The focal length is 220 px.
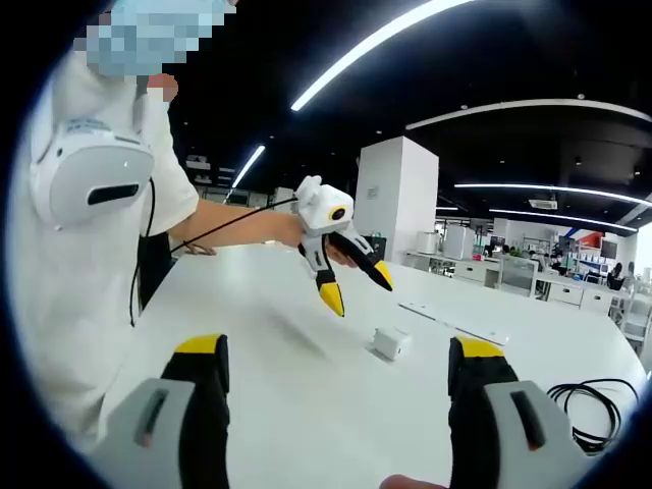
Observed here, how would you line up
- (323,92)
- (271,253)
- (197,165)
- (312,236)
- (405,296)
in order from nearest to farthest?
1. (312,236)
2. (405,296)
3. (271,253)
4. (323,92)
5. (197,165)

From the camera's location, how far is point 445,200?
16.964 feet

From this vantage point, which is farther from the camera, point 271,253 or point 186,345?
point 271,253

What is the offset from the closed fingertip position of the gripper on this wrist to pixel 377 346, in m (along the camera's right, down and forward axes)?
(0.046, 0.094, 0.170)

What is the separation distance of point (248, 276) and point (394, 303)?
44.9 centimetres

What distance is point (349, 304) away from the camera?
514 mm

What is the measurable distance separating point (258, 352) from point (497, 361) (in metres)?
0.272

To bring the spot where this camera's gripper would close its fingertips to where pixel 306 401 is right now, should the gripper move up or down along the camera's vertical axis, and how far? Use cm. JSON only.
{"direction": "down", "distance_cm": 10.1}

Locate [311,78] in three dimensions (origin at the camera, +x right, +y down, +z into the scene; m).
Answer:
(-0.354, -2.135, 2.081)

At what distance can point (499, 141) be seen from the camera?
240.1 cm

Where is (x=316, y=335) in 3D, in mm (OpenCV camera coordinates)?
(-37, 144, 330)

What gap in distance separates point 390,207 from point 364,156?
4.129ft

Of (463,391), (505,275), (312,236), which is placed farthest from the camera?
(505,275)

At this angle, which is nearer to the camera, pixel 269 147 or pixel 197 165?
pixel 269 147

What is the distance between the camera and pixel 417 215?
3293 millimetres

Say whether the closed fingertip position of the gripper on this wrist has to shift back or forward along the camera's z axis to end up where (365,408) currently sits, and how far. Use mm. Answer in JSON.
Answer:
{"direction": "forward", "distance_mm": 46}

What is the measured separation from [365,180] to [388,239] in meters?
1.221

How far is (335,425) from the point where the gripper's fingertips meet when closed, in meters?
0.110

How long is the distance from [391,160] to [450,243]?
1666 millimetres

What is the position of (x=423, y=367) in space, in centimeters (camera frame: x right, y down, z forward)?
(11.9, 16.9, 25.3)

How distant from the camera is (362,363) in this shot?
0.264 meters

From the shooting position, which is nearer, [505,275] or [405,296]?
[405,296]

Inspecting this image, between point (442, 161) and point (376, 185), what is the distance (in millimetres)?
1745

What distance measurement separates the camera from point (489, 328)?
377 mm

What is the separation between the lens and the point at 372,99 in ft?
7.851

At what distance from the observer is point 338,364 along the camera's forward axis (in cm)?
25.6

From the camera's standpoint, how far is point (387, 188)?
10.638 feet
